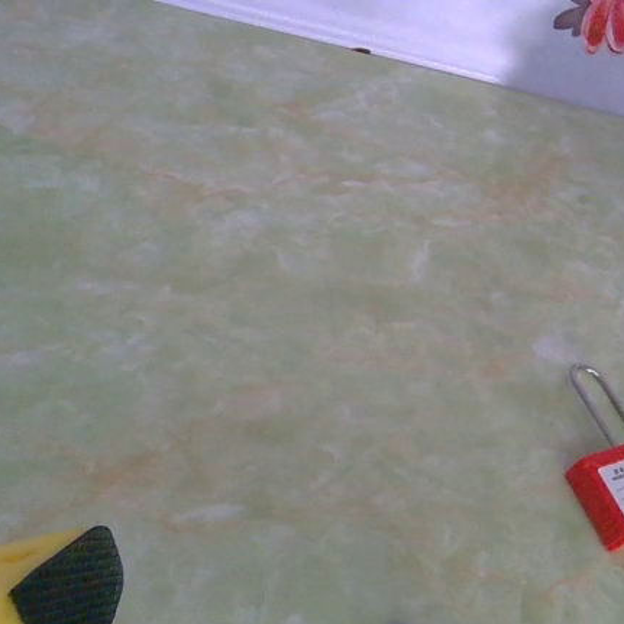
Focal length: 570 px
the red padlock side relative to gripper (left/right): Right
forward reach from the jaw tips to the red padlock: 15 centimeters
